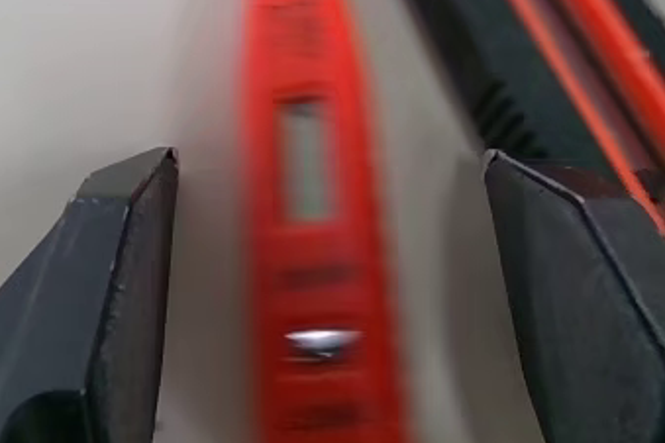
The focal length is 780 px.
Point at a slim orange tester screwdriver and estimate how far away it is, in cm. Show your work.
Location: (303, 234)
Edges: (244, 201), (376, 185)
Span in pixels = √((376 - 244)² + (201 - 185)²) = 133 px
Real span ≈ 1.6 cm
Distance = focal length · real span / span in pixels = 780 · 1.6 / 133 = 9.4 cm
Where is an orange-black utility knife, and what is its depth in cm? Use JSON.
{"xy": [528, 57], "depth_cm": 10.3}
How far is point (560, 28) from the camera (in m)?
0.11
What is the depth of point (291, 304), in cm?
8.6
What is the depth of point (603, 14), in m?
0.11
